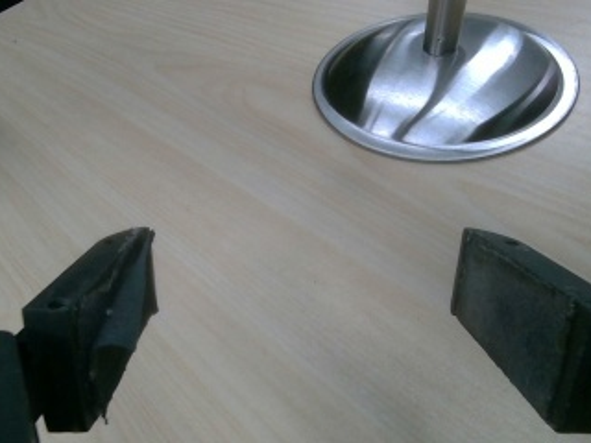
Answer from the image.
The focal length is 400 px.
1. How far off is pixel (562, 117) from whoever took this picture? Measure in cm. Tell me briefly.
21.3 cm.
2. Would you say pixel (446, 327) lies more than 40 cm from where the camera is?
no
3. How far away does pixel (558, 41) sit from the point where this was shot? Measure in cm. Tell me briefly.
Roughly 25.3 cm.
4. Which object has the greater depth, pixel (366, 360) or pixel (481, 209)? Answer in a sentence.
Pixel (481, 209) is the farther one.
